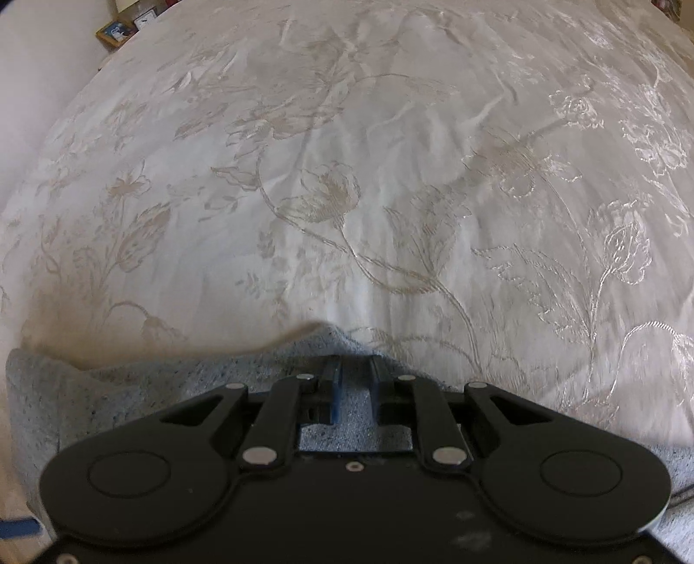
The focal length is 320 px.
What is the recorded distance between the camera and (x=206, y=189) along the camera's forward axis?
8.29 inches

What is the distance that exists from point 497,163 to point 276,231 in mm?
146

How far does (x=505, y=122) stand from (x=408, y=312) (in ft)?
0.544

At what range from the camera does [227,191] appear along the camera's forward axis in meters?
0.205

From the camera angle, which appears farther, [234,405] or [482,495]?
[234,405]

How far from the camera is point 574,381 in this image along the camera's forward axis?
0.123m

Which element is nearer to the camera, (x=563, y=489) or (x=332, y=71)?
(x=563, y=489)

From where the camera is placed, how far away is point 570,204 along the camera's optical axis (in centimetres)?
15.9

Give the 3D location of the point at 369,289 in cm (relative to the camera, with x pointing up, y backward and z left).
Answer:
(0.0, -15.9, -0.8)

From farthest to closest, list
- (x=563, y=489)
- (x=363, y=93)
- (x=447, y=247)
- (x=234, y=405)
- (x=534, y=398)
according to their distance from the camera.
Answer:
1. (x=363, y=93)
2. (x=447, y=247)
3. (x=534, y=398)
4. (x=234, y=405)
5. (x=563, y=489)

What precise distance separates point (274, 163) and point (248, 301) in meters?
0.104

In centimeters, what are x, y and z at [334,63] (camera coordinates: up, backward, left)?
(22.4, -26.0, 1.8)

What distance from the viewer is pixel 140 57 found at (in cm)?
44.7

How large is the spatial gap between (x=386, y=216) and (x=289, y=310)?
74mm

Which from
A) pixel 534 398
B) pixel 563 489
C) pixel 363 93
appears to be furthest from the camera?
pixel 363 93

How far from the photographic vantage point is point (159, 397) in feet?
0.458

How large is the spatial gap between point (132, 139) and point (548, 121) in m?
0.433

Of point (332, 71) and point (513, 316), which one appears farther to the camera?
point (332, 71)

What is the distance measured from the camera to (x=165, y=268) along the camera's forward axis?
18.7cm

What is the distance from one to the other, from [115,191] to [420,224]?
0.286 meters

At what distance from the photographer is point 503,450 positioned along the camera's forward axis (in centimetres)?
5.4

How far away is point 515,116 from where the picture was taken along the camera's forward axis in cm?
19.7

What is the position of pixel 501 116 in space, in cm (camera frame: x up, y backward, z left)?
(13.1, -19.8, -11.2)
